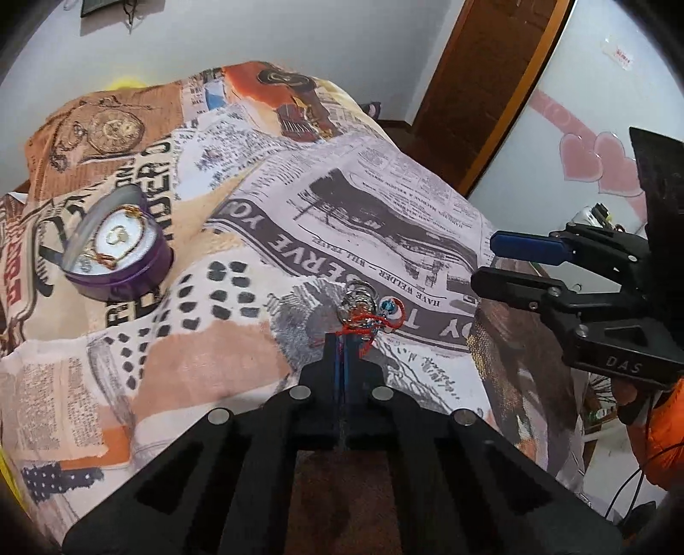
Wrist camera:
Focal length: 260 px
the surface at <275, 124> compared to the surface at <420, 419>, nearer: The surface at <420, 419>.
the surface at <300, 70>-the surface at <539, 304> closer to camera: The surface at <539, 304>.
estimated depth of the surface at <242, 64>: 52.1 centimetres.
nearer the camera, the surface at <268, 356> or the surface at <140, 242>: The surface at <268, 356>.
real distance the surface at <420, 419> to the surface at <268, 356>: 8.3 centimetres.
